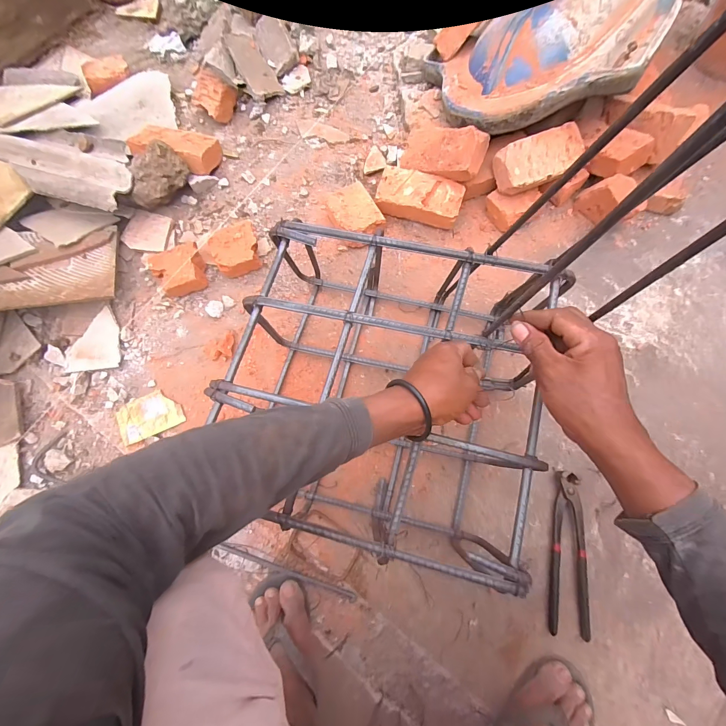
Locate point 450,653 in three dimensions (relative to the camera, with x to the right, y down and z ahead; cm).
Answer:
(12.5, 41.6, 48.1)

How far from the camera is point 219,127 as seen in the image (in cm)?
73.3

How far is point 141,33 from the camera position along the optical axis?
78.3cm

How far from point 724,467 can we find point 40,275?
46.39 inches

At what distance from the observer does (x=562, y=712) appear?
0.426 meters

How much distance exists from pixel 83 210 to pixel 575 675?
113.0 cm

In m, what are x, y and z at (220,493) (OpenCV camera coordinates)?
(-0.094, 0.086, 0.222)

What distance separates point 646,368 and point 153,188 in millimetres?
934

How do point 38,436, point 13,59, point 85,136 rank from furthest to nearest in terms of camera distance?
1. point 13,59
2. point 85,136
3. point 38,436

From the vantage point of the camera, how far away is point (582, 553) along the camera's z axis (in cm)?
49.6

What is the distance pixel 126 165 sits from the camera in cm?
60.8

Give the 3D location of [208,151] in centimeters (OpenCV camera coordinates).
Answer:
(-30.7, -42.1, 66.7)

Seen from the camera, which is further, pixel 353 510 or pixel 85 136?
pixel 85 136

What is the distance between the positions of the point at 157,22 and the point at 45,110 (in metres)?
0.339

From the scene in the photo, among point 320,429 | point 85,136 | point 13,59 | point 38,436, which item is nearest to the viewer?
point 320,429

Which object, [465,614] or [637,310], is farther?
[637,310]

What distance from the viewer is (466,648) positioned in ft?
1.579

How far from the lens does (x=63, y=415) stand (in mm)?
580

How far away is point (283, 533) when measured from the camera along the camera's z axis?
52.6 centimetres

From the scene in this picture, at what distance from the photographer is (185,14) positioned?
78.7 centimetres

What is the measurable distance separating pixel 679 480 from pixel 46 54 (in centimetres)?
133.7

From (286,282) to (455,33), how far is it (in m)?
0.557
